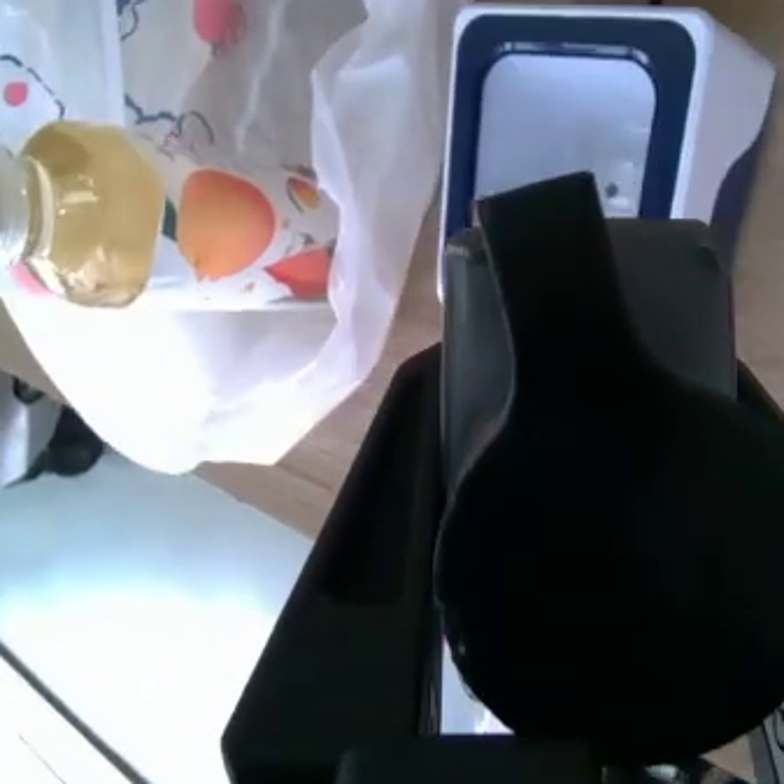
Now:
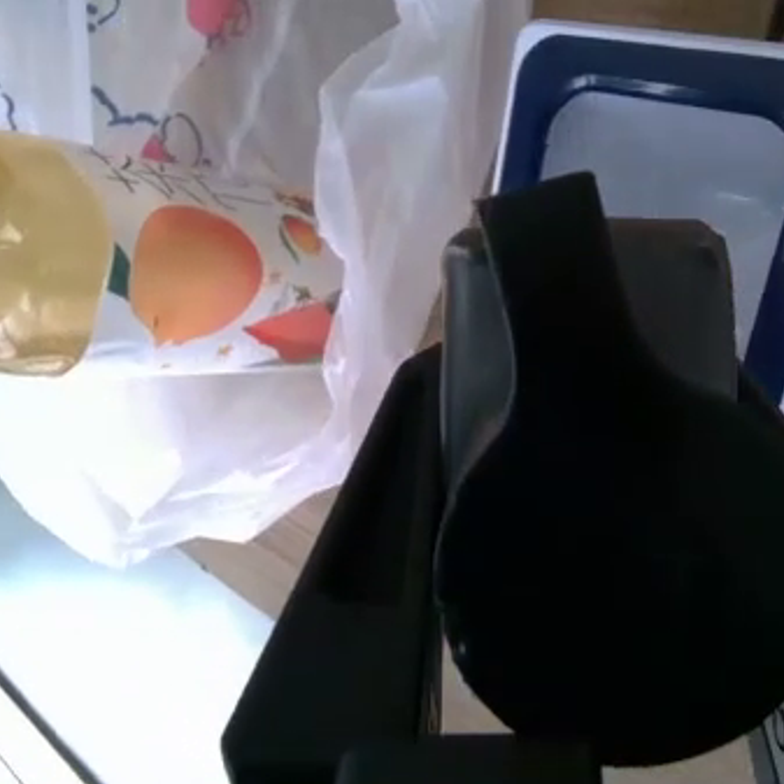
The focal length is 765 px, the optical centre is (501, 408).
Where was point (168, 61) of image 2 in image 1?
[181, 69]
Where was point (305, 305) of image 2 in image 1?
[310, 250]
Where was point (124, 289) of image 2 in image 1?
[173, 233]
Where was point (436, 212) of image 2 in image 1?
[407, 161]
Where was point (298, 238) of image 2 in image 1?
[302, 194]
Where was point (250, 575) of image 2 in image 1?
[277, 498]
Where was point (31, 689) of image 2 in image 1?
[70, 696]
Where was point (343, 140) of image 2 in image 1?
[331, 110]
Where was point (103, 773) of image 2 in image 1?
[146, 769]
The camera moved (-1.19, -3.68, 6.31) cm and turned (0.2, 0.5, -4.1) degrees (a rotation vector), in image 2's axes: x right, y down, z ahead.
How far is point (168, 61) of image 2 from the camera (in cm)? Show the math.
Match in image 1: (181, 69)
Lens distortion: small
Without the rotation = (181, 69) rotated by (-0.2, -0.5, 4.1) degrees = (199, 49)
Parallax in x = 199 - 168 = 31 px
Pixels from centre = 199 - 501 = -302 px
Depth = (focal length * move right - pixels from centre * move ahead) / parallax = (765 * (-1.19) - (-302) * 6.31) / 31 = (-910.35 - (-1905.62)) / 31 = 995.27 / 31 = 32.1 cm
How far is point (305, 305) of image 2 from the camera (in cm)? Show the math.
Match in image 1: (310, 250)
Lens distortion: small
Without the rotation = (310, 250) rotated by (-0.2, -0.5, 4.1) degrees = (315, 239)
Parallax in y = 239 - 305 = -66 px
Pixels from centre = 239 - 408 = -169 px
Depth = (focal length * move down - pixels from centre * move ahead) / parallax = (765 * (-3.68) - (-169) * 6.31) / (-66) = (-2815.2 - (-1066.39)) / (-66) = -1748.81 / (-66) = 26.5 cm
